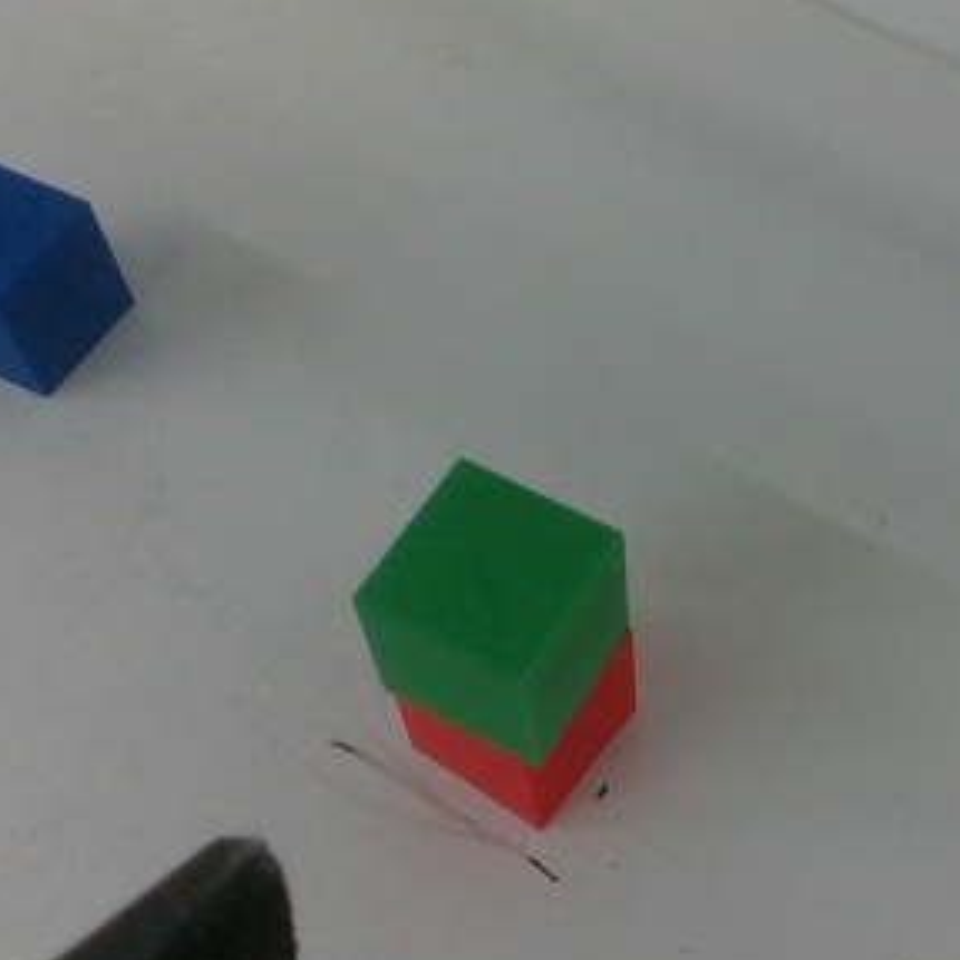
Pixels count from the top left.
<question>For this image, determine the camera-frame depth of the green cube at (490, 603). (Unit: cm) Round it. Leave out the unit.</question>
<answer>38</answer>
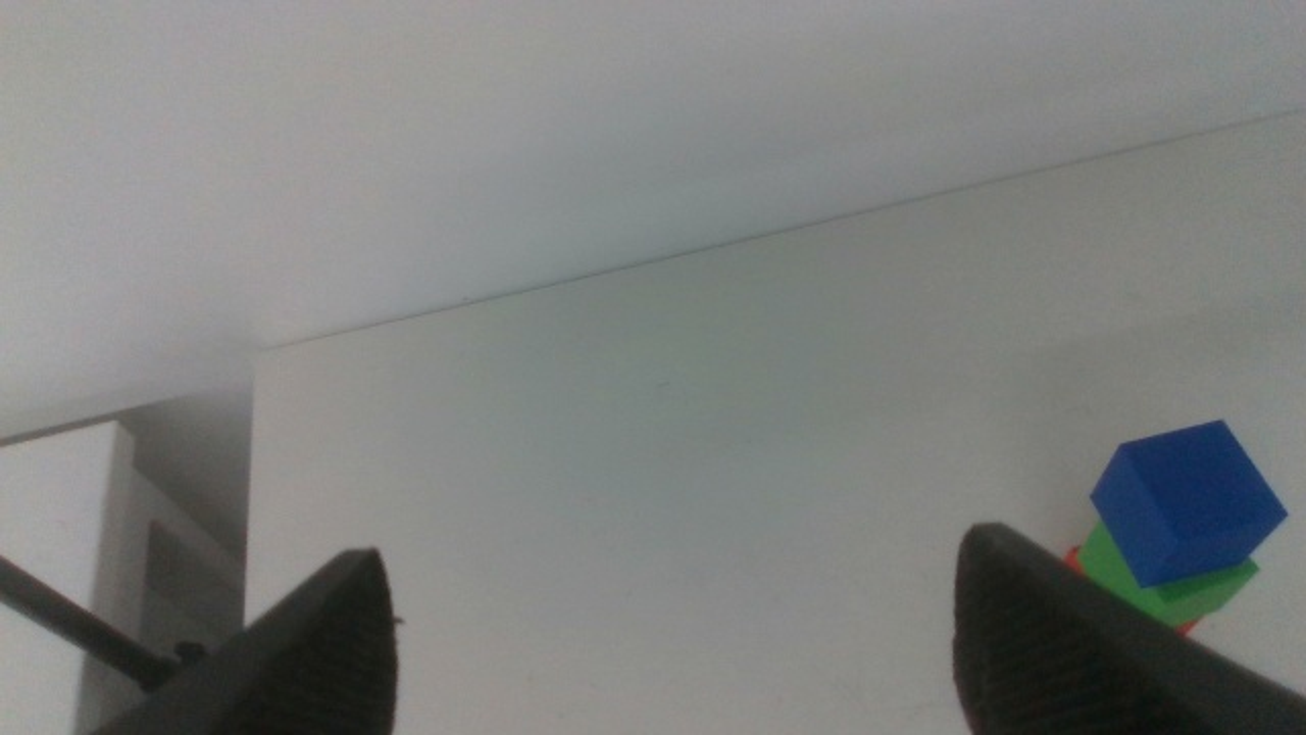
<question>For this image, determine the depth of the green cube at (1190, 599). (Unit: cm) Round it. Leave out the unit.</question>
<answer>42</answer>
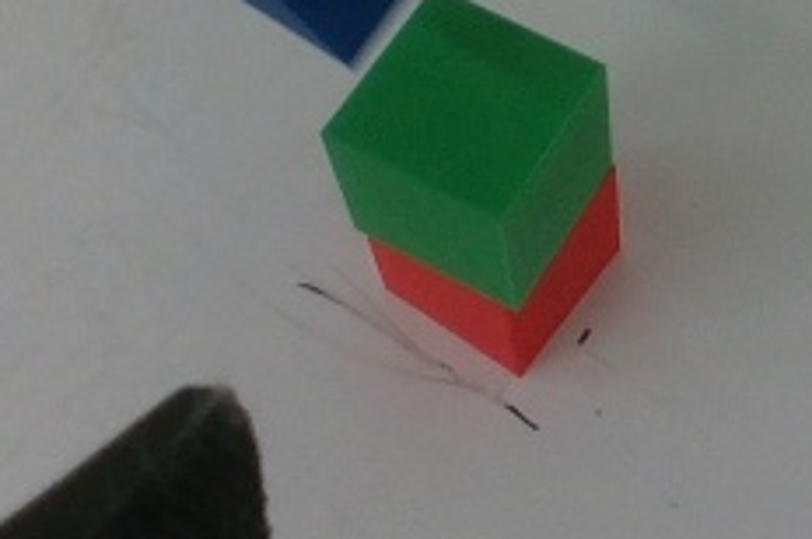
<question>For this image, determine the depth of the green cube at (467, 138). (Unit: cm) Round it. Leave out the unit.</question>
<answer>38</answer>
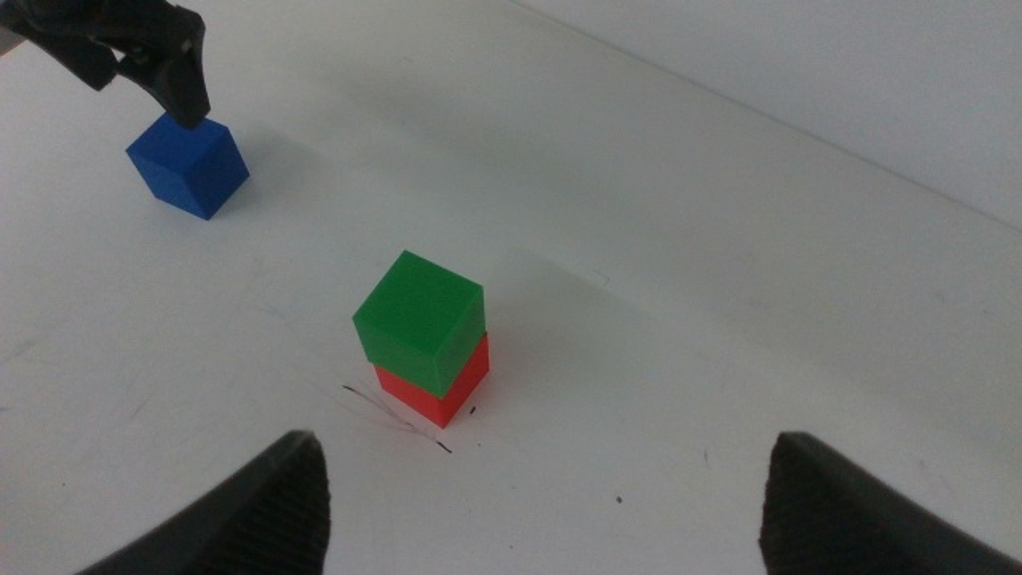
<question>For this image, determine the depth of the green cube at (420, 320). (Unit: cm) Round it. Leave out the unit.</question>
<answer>38</answer>
